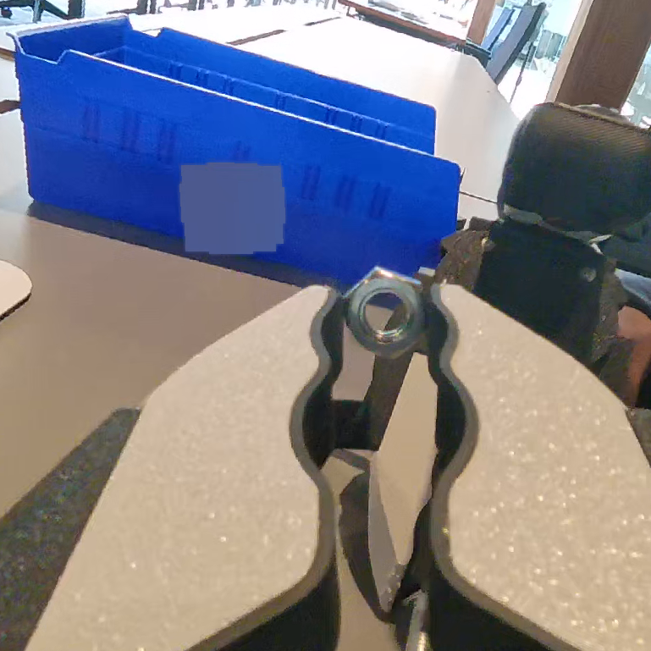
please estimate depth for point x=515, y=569 ~0.069 m
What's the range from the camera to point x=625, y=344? ~0.251 m
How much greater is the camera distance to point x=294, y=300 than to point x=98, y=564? ~0.046 m
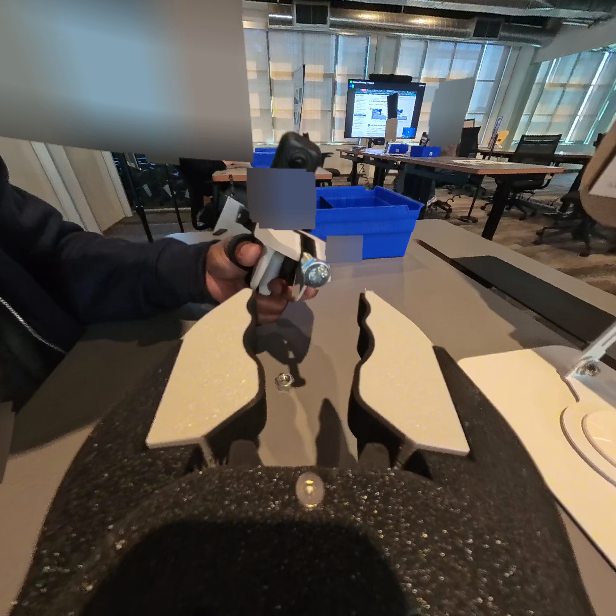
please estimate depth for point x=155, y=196 ~4.038 m
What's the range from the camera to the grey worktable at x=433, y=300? ~0.391 m
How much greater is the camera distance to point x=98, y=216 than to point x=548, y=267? ~2.477 m
